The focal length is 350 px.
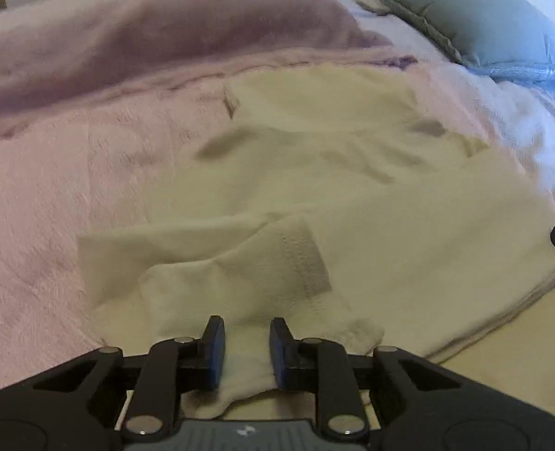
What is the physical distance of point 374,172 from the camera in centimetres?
24.8

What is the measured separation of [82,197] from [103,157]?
4.2cm

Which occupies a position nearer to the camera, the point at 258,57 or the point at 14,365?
the point at 14,365

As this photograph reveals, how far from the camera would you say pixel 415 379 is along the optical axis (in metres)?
0.08

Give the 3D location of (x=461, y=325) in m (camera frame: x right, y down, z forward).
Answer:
(0.100, 0.052, 0.162)

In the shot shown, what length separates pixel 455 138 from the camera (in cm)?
30.1

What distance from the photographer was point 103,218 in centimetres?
19.5

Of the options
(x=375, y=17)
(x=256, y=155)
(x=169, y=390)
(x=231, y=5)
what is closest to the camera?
(x=169, y=390)

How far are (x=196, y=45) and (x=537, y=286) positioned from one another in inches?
14.62

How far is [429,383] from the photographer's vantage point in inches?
3.00

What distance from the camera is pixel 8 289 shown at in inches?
5.98

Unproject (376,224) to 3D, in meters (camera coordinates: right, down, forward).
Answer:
(0.061, -0.001, 0.204)

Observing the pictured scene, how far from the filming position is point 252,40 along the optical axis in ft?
1.13

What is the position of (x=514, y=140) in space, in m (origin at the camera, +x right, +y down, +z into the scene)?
(0.286, -0.104, 0.332)

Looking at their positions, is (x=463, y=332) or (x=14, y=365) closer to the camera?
(x=14, y=365)

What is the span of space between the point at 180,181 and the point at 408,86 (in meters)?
0.29

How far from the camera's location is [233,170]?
23.4cm

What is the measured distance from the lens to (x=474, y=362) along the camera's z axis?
0.15m

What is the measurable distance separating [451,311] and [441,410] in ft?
0.41

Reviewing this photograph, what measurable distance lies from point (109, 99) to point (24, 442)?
1.015 feet

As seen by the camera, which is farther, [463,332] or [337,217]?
[337,217]

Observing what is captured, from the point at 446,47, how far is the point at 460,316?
0.47m

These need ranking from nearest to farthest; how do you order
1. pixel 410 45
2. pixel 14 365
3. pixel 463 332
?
pixel 14 365 < pixel 463 332 < pixel 410 45
